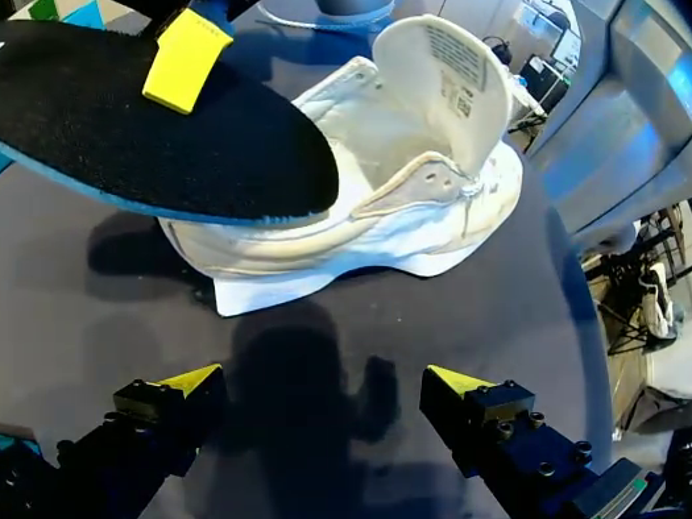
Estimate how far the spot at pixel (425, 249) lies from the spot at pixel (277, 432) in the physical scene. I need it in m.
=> 0.155 m
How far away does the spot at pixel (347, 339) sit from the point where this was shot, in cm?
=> 18.6 cm
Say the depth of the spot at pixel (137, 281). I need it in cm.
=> 16.9 cm
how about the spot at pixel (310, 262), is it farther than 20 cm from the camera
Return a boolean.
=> false
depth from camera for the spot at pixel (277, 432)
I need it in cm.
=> 15.4 cm
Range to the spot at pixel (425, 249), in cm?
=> 17.6 cm
